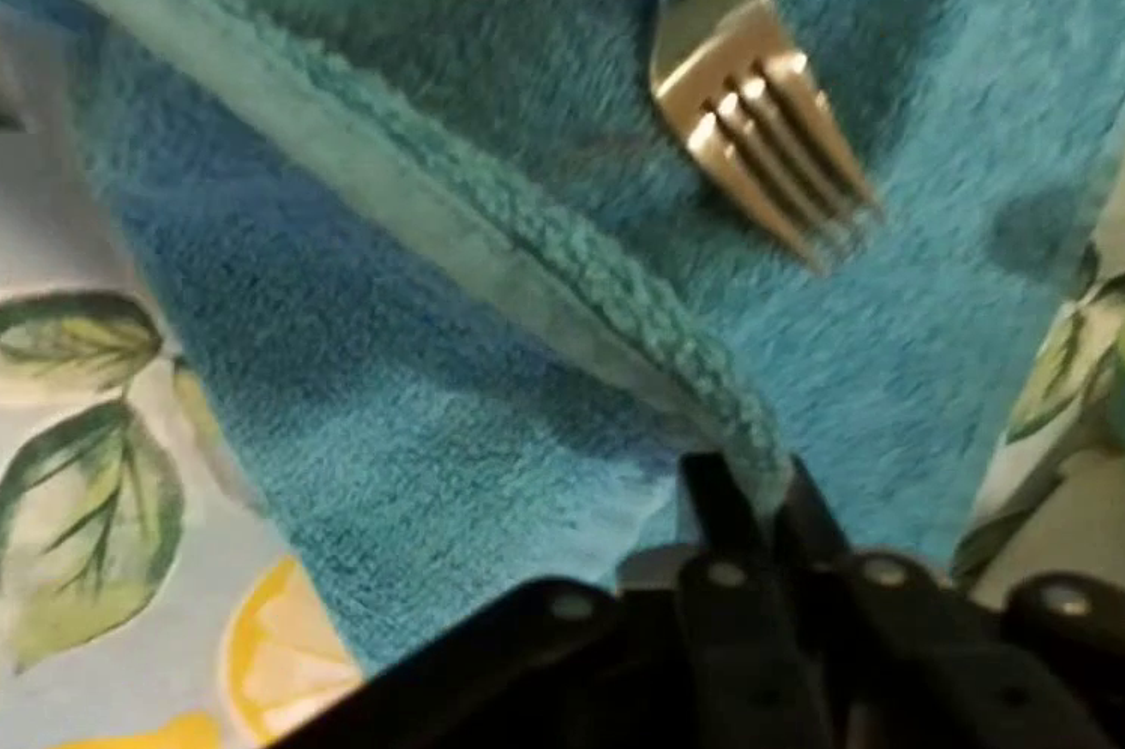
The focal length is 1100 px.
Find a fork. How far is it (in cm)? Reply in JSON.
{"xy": [733, 87], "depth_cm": 20.5}
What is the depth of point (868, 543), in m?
0.279
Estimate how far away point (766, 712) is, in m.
0.095
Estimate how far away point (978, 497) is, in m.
0.292
